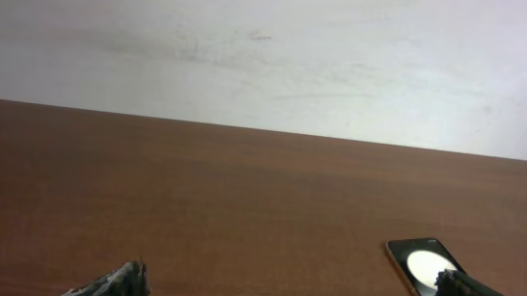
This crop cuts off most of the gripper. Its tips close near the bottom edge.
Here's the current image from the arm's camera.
> Is the phone at (x=420, y=264) less than 200 millimetres away from the gripper tips or not? True or false?
False
